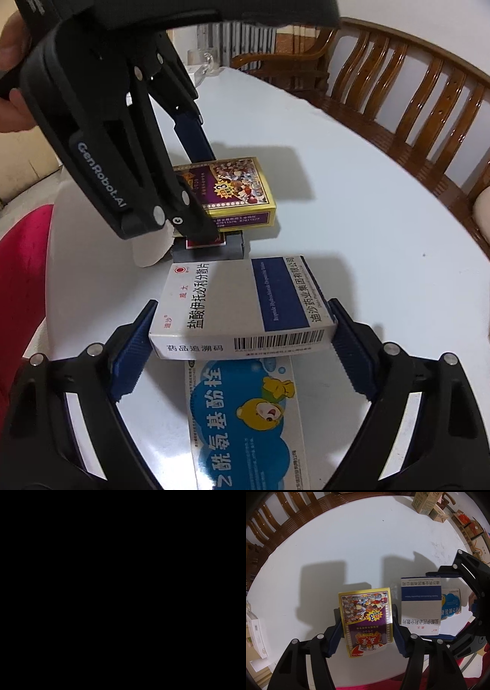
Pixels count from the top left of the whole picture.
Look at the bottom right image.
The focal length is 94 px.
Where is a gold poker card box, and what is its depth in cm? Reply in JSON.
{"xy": [366, 621], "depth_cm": 9.7}
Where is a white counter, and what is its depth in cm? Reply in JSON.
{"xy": [352, 553], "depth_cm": 16.2}
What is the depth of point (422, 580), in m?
0.12
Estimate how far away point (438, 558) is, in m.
0.16
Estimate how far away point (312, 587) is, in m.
0.16
